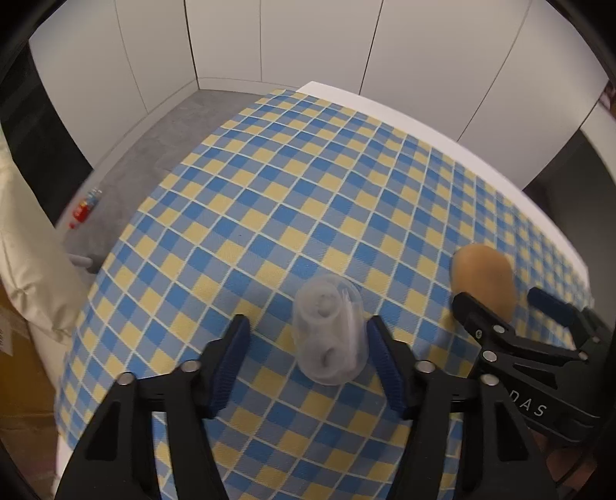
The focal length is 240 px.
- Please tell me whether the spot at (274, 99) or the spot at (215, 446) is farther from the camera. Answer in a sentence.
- That would be the spot at (274, 99).
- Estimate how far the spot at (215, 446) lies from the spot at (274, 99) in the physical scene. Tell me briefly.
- Around 30.8 centimeters, point to point.
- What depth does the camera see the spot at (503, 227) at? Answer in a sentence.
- I'd say 17.3 centimeters.
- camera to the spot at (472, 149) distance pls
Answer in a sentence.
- It's roughly 76.7 centimeters from the lens.
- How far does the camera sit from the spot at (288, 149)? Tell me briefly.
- Maybe 18.0 centimeters.
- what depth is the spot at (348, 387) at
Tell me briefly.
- Looks like 11.6 centimeters.
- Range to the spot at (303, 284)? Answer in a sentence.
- Its depth is about 13.7 centimeters.
